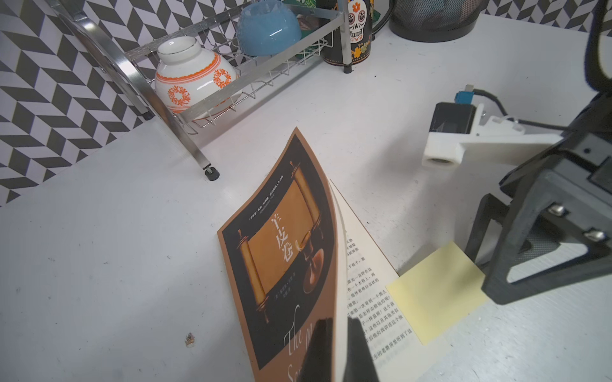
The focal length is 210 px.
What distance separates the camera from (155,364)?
0.199 m

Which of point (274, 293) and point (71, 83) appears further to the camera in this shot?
point (71, 83)

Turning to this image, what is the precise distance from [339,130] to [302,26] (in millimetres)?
222

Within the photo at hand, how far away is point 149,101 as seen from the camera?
0.701ft

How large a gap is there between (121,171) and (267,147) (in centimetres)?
24.4

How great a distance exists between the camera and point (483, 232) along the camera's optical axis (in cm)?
20.1

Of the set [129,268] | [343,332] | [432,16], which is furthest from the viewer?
[432,16]

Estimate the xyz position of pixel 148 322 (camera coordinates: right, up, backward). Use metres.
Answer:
(-0.171, -0.121, -0.218)

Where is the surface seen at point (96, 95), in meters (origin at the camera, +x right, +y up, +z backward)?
(-0.365, 0.159, -0.358)

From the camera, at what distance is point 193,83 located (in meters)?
0.265

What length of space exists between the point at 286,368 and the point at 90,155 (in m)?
0.478

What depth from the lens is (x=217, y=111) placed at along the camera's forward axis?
0.950 feet

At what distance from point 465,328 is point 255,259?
0.680 ft

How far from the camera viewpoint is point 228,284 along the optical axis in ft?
0.754

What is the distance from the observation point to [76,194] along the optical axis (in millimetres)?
332

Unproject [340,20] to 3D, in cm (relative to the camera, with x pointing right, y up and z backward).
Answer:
(4.3, 27.0, -35.0)

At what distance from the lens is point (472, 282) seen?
19.5 centimetres

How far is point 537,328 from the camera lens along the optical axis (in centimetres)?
17.8

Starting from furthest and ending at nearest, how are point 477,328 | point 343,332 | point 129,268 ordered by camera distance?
point 129,268 → point 477,328 → point 343,332

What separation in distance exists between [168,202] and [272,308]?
0.208 m

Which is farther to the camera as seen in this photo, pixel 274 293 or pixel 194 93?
pixel 194 93

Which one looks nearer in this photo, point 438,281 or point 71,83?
point 438,281
